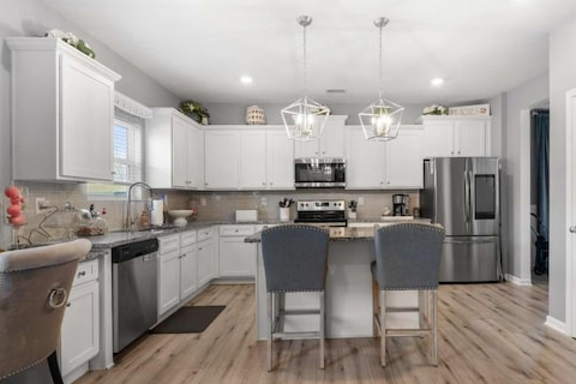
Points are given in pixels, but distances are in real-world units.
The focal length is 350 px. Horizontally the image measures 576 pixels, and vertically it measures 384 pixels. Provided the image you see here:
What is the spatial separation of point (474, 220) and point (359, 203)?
165cm

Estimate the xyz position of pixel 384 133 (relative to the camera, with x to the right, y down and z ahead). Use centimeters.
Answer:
(78, -47, 289)

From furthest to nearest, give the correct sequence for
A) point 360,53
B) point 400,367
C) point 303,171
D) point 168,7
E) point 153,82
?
point 303,171 → point 153,82 → point 360,53 → point 168,7 → point 400,367

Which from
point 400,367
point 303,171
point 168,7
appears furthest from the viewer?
point 303,171

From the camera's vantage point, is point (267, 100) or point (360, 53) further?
point (267, 100)

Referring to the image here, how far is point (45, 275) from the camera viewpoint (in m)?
1.57

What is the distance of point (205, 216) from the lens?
18.6 feet

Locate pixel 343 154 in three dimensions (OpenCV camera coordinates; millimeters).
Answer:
(856, -577, 5478)

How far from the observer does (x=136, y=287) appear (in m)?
2.79

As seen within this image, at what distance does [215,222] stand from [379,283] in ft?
10.3

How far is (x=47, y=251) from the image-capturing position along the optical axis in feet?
5.11

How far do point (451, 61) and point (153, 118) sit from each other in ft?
11.9

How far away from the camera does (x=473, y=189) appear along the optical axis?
495 centimetres

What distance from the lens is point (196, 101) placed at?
561 centimetres

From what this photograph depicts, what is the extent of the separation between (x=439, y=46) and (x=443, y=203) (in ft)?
7.29

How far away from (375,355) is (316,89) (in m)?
3.68

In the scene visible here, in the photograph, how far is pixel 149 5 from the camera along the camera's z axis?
9.33 feet

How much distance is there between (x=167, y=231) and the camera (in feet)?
11.8

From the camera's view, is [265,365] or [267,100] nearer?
[265,365]

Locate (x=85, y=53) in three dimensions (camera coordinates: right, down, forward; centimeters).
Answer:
(-159, -108, 273)

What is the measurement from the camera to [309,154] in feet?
17.9

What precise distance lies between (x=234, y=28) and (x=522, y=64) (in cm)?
333
